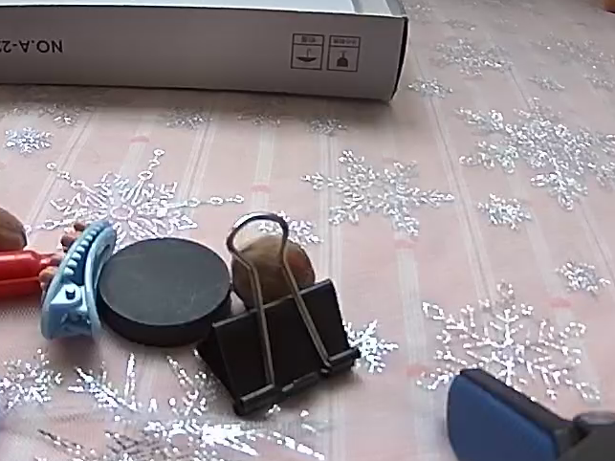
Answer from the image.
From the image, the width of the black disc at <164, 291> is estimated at 3.2 centimeters.
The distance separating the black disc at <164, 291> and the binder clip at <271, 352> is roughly 3.2 centimeters.
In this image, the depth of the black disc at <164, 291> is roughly 17.4 centimeters.
